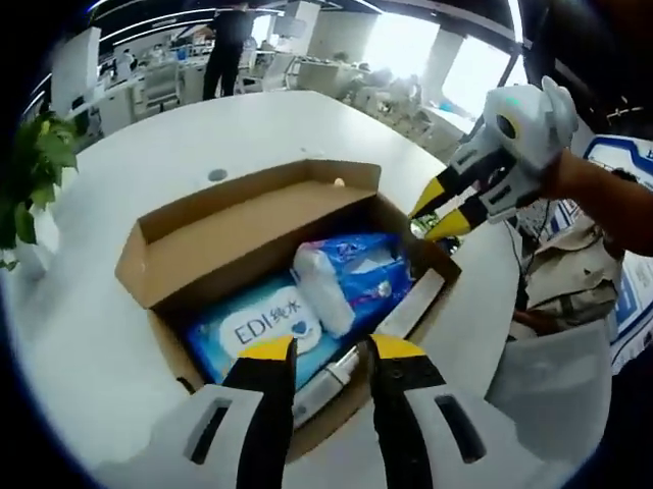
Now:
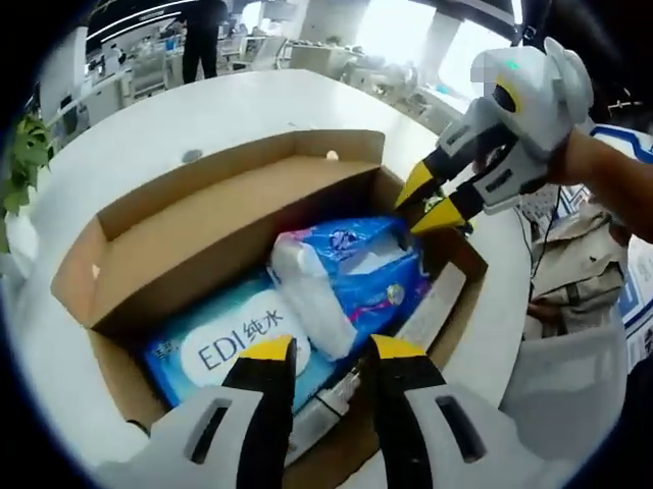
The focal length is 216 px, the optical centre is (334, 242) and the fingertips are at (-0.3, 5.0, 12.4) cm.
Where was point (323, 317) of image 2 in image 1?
[331, 305]
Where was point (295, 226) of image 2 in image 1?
[312, 238]
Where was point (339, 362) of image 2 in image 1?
[342, 339]
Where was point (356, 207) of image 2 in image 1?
[357, 225]
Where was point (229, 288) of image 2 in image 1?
[259, 283]
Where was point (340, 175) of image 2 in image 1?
[346, 200]
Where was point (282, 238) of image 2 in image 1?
[302, 247]
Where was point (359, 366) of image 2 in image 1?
[358, 347]
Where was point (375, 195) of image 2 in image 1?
[372, 216]
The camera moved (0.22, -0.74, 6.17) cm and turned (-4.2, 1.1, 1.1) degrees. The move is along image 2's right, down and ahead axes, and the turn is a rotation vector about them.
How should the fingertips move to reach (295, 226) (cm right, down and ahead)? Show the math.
In image 1: (312, 238)
Lens distortion: too large to triangulate
Depth ≈ 17.4 cm
Right of the camera = (x − centre x) × depth / focal length = (295 − 334) × 17.4 / 216 = -3.1 cm
Down from the camera = (y − centre y) × depth / focal length = (226 − 242) × 17.4 / 216 = -1.3 cm
From the fingertips = (right, down, depth) − fingertips = (-3.1, -1.3, 17.4) − (-0.3, 5.0, 12.4) = (-2.8, -6.3, 5.0) cm
Between the fingers? no
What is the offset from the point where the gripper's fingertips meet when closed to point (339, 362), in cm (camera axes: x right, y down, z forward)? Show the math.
In image 1: (342, 339)
Lens distortion: too large to triangulate
Depth ≈ 15.0 cm
Right of the camera ≈ 0.4 cm
Down from the camera ≈ 9.4 cm
From the fingertips = (right, down, depth) − fingertips = (0.4, 9.4, 15.0) − (-0.3, 5.0, 12.4) = (0.7, 4.4, 2.6) cm
Between the fingers? no
